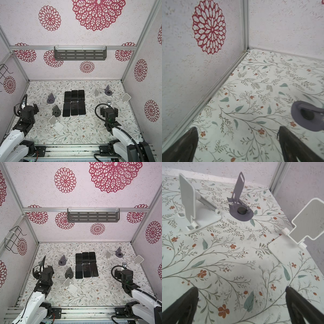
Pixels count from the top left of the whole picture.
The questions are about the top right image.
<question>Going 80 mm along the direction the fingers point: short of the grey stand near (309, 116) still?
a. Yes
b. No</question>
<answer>a.</answer>
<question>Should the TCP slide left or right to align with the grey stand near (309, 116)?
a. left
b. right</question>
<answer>b.</answer>
